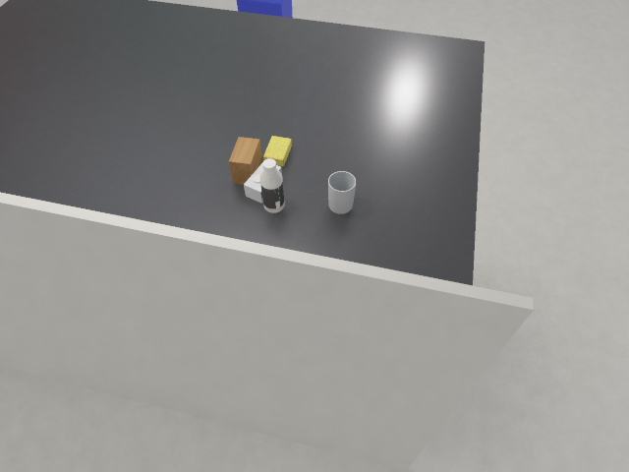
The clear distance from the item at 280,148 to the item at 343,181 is 0.168 m.
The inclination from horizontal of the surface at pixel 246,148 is 0°.
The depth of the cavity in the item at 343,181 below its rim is 0.081 m.
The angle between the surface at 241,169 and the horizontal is 90°.
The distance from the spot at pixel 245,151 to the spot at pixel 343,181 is 0.264 m.
